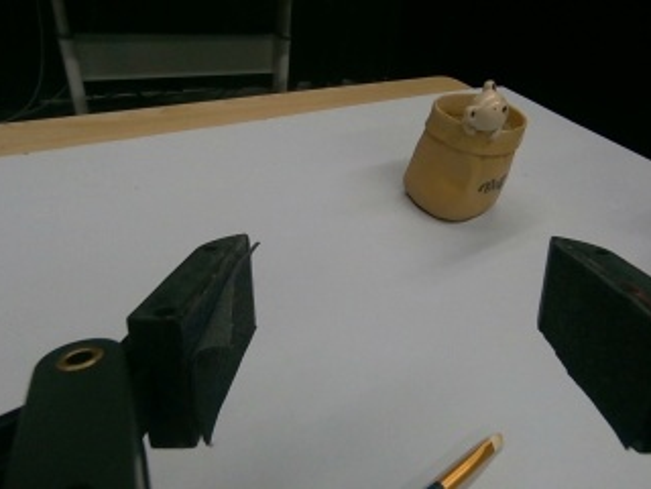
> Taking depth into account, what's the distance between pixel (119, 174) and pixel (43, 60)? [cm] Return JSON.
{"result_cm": 138.2}
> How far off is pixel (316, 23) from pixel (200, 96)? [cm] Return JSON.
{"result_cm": 62.0}
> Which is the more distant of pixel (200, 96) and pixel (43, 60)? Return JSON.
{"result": "pixel (200, 96)"}
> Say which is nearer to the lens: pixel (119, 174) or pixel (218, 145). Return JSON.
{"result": "pixel (119, 174)"}
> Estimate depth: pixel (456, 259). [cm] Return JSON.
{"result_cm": 31.3}
